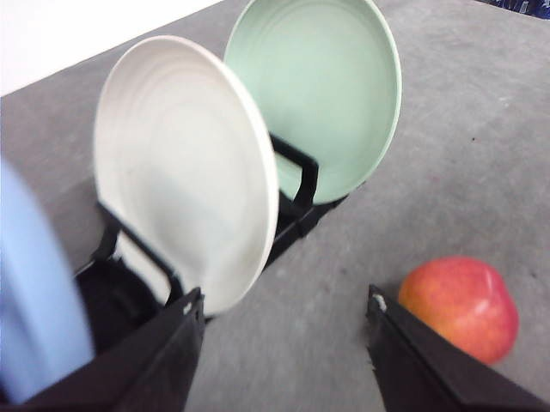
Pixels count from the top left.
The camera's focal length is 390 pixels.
What's the distance to the white plate at 180,163 from the camera position (inches)? 12.9
What's the as-the-crow-flies distance from point 40,100 to the pomegranate at 460,307 (inches)? 22.7
The pomegranate at 460,307 — depth (inches)? 10.4
distance from camera to point 302,393 (inches)? 11.6
